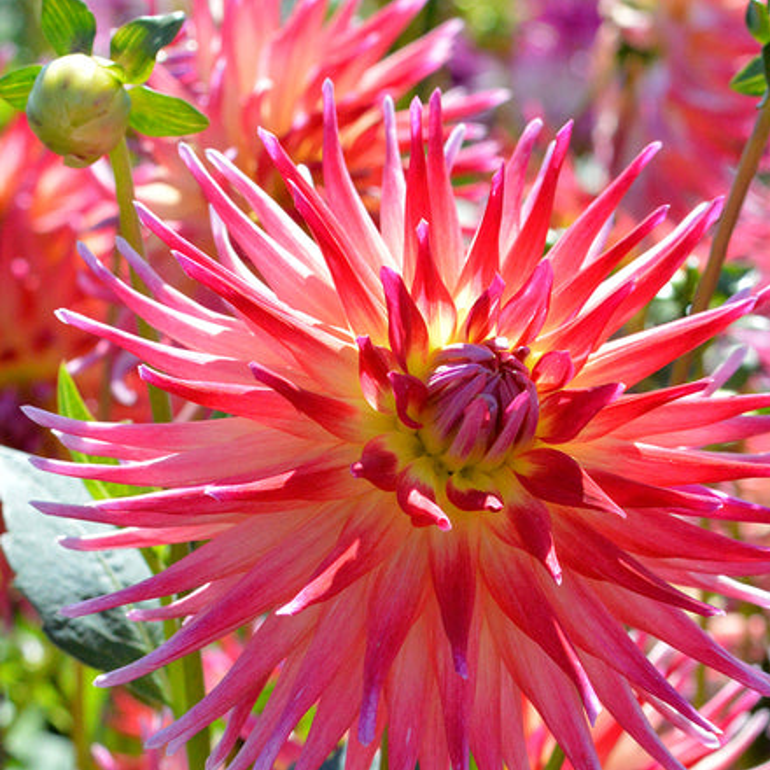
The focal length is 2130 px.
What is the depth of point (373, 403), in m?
0.39
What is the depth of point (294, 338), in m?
0.38
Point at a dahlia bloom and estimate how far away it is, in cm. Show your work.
Pixel: (433, 478)
Edge pixels: (146, 219), (713, 737)
Span in the image = √((713 - 146)² + (737 - 219)²) = 768 px
Actual span ≈ 14.0 cm
Distance = focal length × actual span / span in the image = 2130 × 14.0 / 768 = 38.8 cm
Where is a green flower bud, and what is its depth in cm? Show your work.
Pixel: (77, 109)
Edge pixels: (63, 56), (93, 160)
Span in the image = √((93 - 63)² + (160 - 56)²) = 108 px
Actual span ≈ 2.0 cm
Distance = focal length × actual span / span in the image = 2130 × 2.0 / 108 = 39.4 cm
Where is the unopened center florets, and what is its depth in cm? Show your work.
Pixel: (478, 403)
Edge pixels: (452, 468), (503, 345)
Span in the image = √((503 - 452)² + (468 - 345)²) = 133 px
Actual span ≈ 2.4 cm
Distance = focal length × actual span / span in the image = 2130 × 2.4 / 133 = 38.4 cm
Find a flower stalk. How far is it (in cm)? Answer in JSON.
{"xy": [186, 676], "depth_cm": 43.5}
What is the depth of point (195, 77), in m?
0.53
